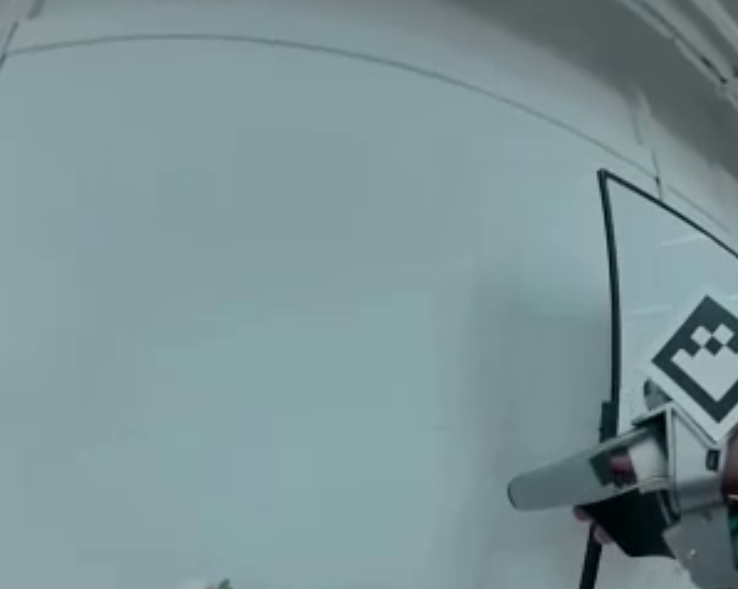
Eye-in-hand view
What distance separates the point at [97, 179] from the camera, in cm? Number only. 77.9
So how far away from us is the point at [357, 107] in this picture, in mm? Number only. 1061
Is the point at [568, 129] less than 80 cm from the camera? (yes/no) No
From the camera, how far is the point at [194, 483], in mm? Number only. 683
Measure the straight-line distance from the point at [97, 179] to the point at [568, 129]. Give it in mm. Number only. 1528
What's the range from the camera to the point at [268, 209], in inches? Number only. 35.4
